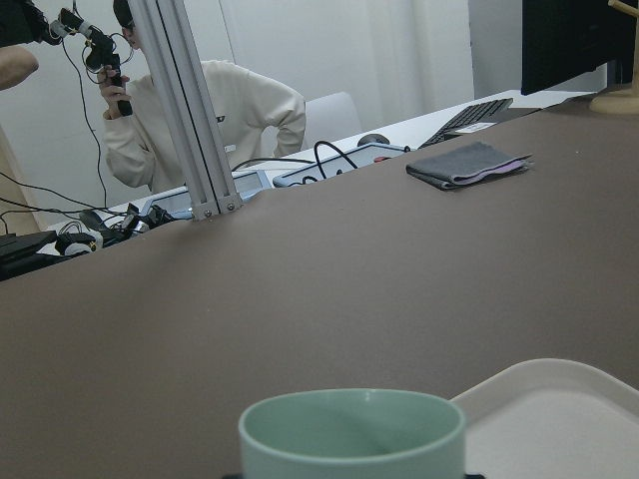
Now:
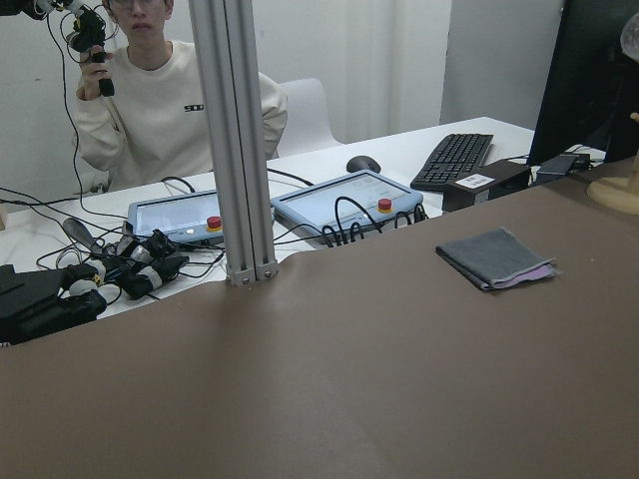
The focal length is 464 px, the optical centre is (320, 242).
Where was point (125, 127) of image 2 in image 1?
[154, 146]
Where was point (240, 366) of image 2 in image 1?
[180, 271]
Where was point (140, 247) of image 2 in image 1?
[140, 222]
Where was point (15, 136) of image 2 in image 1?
[78, 182]
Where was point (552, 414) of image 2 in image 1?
[487, 265]
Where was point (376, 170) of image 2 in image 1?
[384, 142]
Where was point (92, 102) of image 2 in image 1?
[116, 121]
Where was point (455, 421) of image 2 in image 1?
[377, 282]
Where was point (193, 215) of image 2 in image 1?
hidden
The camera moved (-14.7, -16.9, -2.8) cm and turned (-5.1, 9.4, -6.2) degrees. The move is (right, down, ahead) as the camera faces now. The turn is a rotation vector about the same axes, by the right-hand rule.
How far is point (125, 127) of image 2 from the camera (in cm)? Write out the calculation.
Match in image 1: (154, 146)
Lens distortion: small
Corrected for the turn = (154, 146) rotated by (5.1, -9.4, 6.2) degrees = (72, 69)
Shift in y = 69 - 127 = -58 px
Pixels from centre = 69 - 242 = -173 px
Depth = (focal length · move down - pixels from centre · move ahead) / shift = (464 · (-16.9) - (-173) · (-2.8)) / (-58) = (-7841.6 - 484.4) / (-58) = -8326 / (-58) = 143.6 cm
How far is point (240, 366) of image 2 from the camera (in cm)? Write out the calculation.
Match in image 1: (180, 271)
Lens distortion: small
Corrected for the turn = (180, 271) rotated by (5.1, -9.4, 6.2) degrees = (92, 210)
Shift in y = 210 - 366 = -156 px
Pixels from centre = 210 - 242 = -32 px
Depth = (focal length · move down - pixels from centre · move ahead) / shift = (464 · (-16.9) - (-32) · (-2.8)) / (-156) = (-7841.6 - 89.6) / (-156) = -7931.2 / (-156) = 50.8 cm
